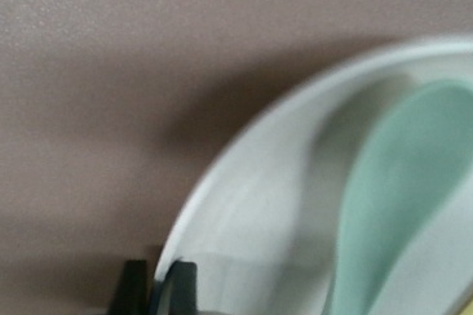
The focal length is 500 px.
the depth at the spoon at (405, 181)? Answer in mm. About 165 mm.
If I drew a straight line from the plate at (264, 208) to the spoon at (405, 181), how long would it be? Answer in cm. That's roughly 4.7 cm.
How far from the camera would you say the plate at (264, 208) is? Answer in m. 0.168 m or so.
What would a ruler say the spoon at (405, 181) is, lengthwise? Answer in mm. My estimate is 81 mm.
